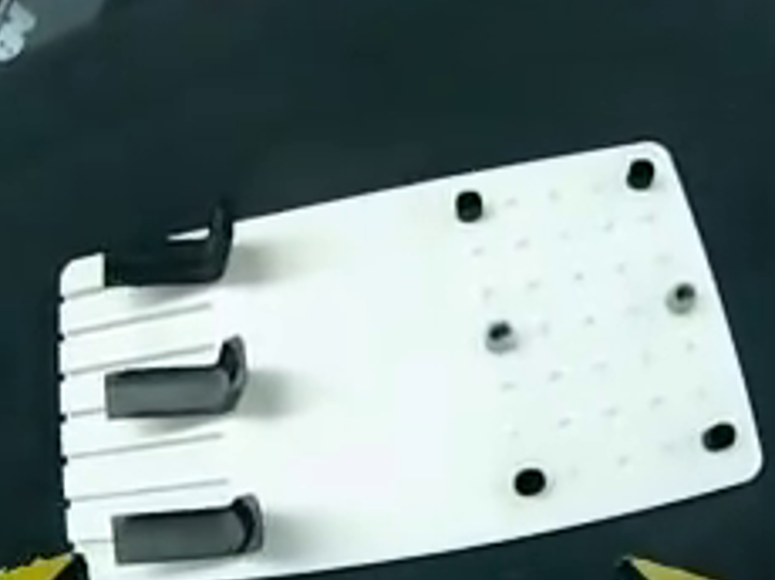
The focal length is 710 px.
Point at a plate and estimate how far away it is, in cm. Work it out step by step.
Location: (409, 352)
Edges: (356, 197), (427, 554)
Size in the image = √((427 − 356)² + (554 − 197)²) = 364 px
Real size ≈ 15.8 cm
Depth = focal length × real size / size in the image = 710 × 15.8 / 364 = 30.8 cm
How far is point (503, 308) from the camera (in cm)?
29.2
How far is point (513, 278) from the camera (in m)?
0.296
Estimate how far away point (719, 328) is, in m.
0.274
